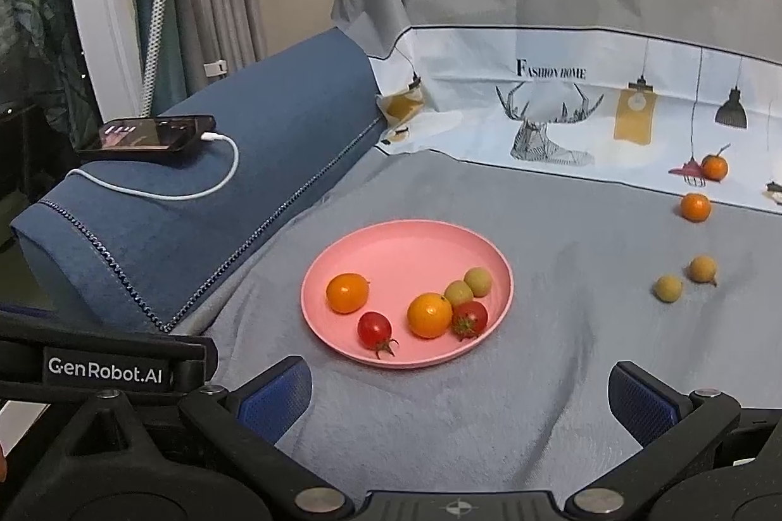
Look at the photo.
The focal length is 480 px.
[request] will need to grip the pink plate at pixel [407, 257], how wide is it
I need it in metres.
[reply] About 0.20 metres
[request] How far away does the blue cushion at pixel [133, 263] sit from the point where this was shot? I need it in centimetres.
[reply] About 33 centimetres
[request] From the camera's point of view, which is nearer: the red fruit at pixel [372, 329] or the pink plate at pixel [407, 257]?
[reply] The red fruit
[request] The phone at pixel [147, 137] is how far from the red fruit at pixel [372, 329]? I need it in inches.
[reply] About 12 inches
